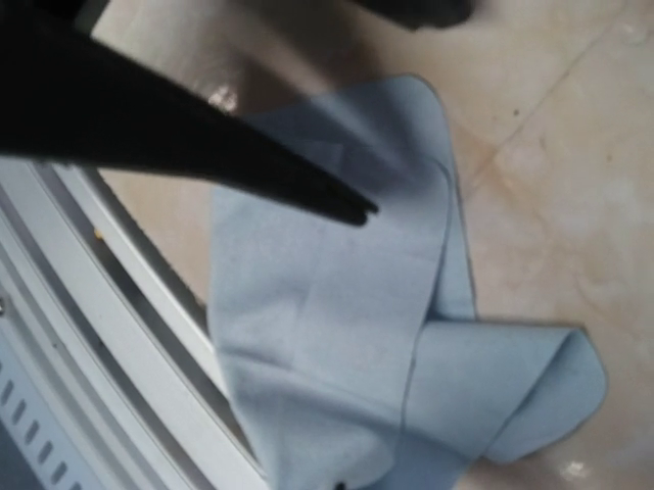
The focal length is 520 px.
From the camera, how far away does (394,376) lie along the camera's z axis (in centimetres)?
13.0

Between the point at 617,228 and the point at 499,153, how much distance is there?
3.2cm

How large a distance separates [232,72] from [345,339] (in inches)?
3.23

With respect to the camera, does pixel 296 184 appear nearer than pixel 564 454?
Yes

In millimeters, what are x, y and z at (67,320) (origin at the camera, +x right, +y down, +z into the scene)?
(-98, 29, 188)

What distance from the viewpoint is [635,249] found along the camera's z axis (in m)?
0.106

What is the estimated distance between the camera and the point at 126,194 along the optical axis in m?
0.168

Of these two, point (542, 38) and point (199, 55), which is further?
point (199, 55)

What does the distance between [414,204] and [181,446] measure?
4.50 inches

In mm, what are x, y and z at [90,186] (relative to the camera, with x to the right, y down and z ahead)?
(-83, -21, 176)

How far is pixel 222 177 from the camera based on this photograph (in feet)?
0.281

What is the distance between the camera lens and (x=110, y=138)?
0.073 m

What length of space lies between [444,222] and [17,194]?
17.0cm

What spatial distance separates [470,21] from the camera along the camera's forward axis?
116 millimetres

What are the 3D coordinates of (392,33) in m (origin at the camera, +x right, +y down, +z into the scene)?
(0.018, -0.053, 0.125)

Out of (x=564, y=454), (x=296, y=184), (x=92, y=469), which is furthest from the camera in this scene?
(x=92, y=469)

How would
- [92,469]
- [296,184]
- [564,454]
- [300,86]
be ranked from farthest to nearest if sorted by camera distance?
[92,469] > [300,86] > [564,454] > [296,184]

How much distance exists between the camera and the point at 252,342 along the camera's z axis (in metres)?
0.141

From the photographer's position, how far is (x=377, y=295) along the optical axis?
0.436 feet

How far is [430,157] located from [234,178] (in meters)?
0.056

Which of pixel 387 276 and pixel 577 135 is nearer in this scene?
pixel 577 135

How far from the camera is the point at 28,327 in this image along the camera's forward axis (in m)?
0.196
